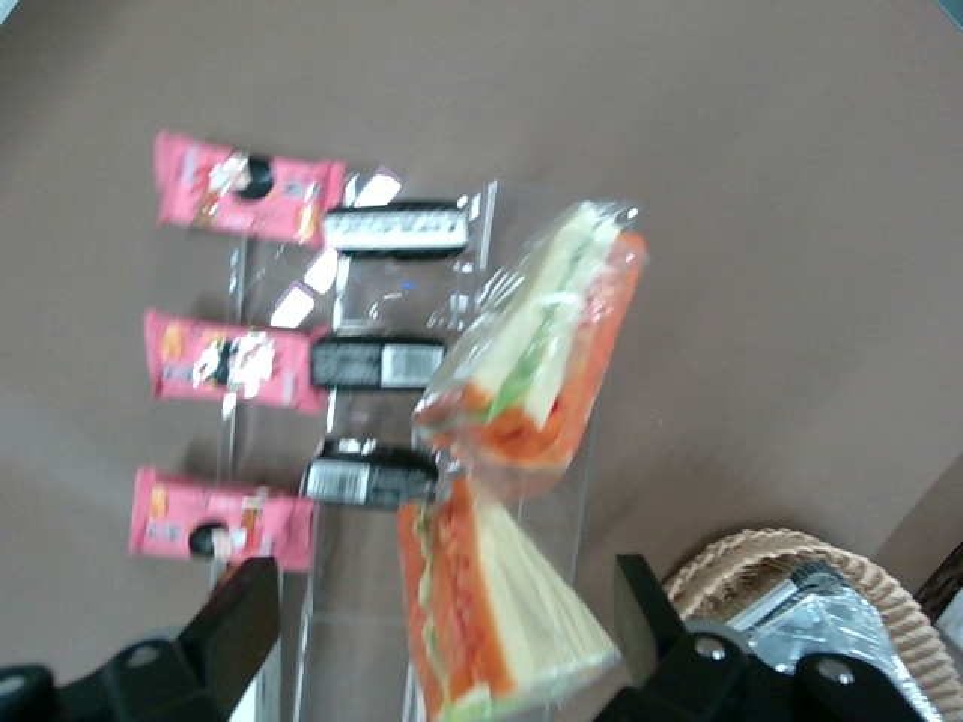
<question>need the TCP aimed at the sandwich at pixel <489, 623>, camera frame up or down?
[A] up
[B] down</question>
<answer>[B]</answer>
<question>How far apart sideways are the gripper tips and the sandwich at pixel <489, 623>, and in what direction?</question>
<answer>0.010 m right</answer>
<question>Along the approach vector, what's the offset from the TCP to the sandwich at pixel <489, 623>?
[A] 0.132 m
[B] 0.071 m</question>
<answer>[B]</answer>
